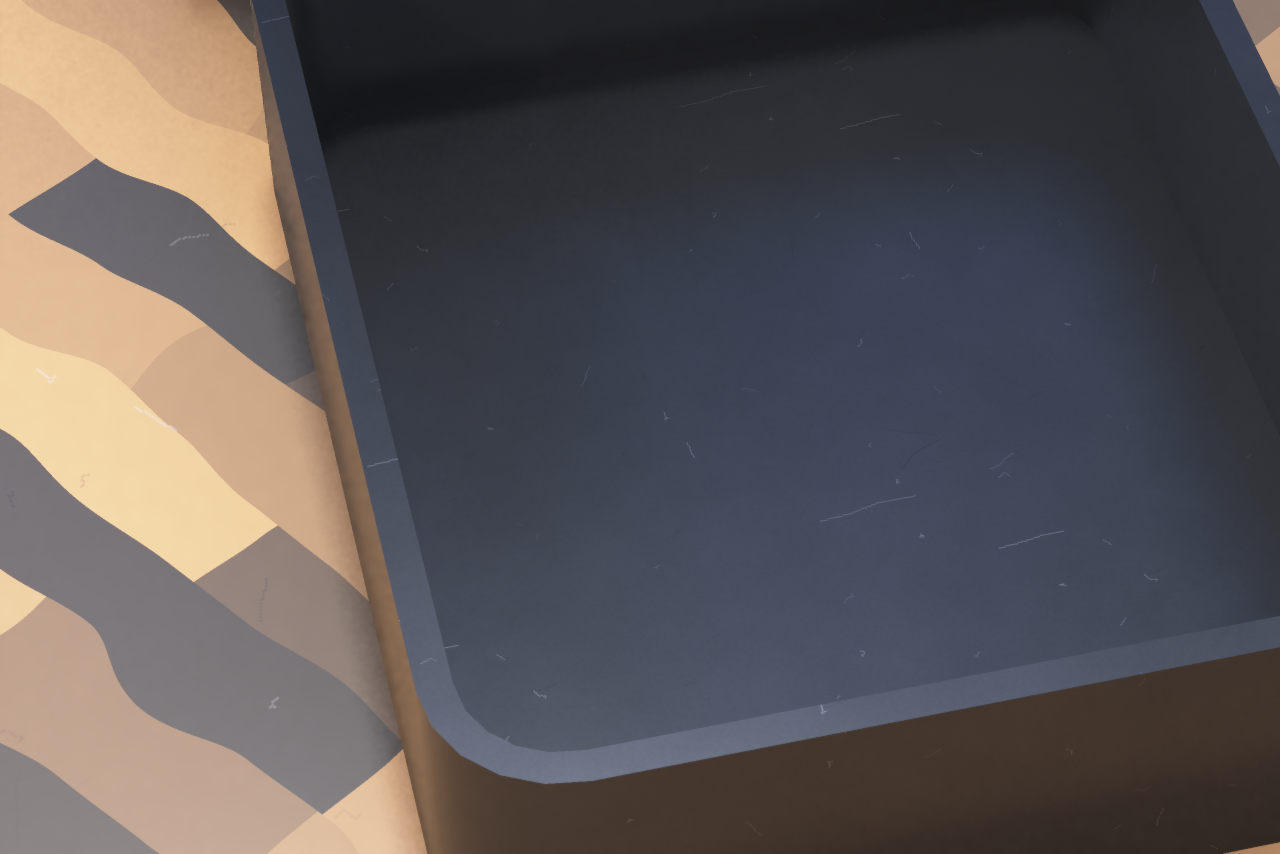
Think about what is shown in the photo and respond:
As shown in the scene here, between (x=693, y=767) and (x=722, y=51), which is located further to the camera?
(x=722, y=51)

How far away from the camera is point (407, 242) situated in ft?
3.135

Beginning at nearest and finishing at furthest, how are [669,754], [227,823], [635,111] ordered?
[669,754], [227,823], [635,111]

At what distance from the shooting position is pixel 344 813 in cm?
84.3

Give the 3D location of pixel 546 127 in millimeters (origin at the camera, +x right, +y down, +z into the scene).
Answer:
(-24, -78, 982)

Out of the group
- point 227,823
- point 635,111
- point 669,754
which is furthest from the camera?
point 635,111

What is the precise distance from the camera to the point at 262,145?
3.228 feet

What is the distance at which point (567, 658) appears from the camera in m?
0.867

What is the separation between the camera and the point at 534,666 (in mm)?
865

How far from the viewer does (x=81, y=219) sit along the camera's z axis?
0.967 meters

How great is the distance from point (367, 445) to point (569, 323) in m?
0.128

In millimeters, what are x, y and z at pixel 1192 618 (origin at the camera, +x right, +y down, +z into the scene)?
(127, 44, 871)

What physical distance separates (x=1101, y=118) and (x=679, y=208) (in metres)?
0.114

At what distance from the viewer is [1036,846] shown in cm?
81.3

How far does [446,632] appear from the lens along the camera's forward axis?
0.872m

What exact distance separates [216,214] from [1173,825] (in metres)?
0.303

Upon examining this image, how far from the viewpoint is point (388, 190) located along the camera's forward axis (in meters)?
0.968

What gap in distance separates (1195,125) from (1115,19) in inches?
2.47

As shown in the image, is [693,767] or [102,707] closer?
[693,767]

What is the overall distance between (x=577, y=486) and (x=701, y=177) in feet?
0.354

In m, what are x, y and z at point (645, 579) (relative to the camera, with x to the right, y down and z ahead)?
(0.001, 0.035, 0.882)

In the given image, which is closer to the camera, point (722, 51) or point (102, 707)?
point (102, 707)
